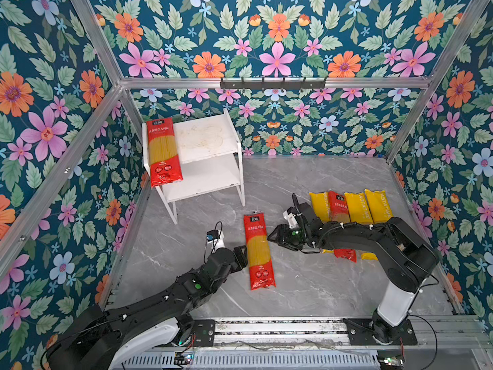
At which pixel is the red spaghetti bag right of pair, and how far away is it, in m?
(164, 163), 0.721 m
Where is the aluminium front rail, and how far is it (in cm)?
(333, 333), 76.4 cm
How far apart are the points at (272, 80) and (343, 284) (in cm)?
78.4
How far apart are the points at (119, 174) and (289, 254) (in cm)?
74.9
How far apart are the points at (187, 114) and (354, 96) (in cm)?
71.2
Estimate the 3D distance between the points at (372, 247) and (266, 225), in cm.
52.1
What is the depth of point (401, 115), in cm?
108.0
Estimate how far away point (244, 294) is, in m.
0.837
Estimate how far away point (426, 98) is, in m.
0.974
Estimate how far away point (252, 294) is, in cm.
83.2
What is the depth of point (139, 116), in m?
1.083
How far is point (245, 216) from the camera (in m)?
1.001
